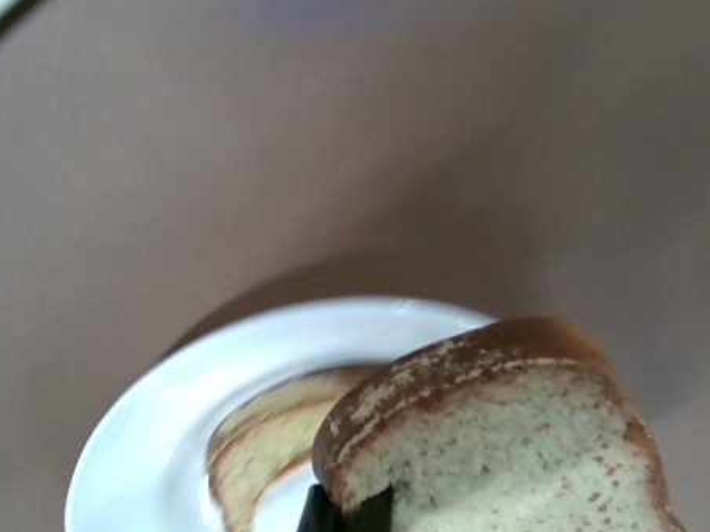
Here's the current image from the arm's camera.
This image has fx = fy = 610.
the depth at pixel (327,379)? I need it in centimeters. About 24.8 cm.
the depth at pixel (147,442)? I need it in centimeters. About 24.3 cm.
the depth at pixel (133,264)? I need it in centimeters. About 23.5 cm.
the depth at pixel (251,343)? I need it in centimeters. About 23.0 cm.
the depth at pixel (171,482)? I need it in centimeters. About 25.8 cm.
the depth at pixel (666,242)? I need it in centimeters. About 25.0 cm.
